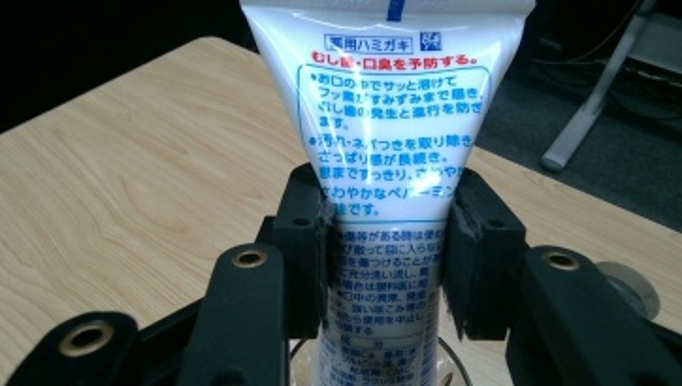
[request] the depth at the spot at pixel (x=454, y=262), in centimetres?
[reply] 8.6 centimetres.
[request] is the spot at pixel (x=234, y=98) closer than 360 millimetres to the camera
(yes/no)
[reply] No.
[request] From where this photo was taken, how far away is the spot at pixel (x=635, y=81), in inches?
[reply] 64.6 inches.
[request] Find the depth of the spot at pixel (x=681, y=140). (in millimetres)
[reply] 1402 millimetres.
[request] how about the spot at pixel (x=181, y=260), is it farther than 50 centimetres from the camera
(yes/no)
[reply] No.
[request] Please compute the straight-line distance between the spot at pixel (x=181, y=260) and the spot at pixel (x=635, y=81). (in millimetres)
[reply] 1948 millimetres.
